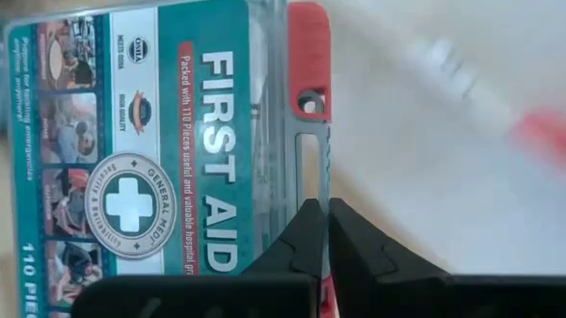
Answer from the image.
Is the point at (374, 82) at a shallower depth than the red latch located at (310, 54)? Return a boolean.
False
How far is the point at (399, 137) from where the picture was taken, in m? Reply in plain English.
From the lens, the point at (399, 137) is about 0.363 m away.
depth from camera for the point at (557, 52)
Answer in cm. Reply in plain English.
The point at (557, 52) has a depth from the camera of 35.2 cm.
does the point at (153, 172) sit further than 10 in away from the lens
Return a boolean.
False
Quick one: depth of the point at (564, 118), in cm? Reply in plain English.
From the viewpoint of this photo, the point at (564, 118) is 38.2 cm away.
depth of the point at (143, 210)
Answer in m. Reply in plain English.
The point at (143, 210) has a depth from the camera of 0.113 m.
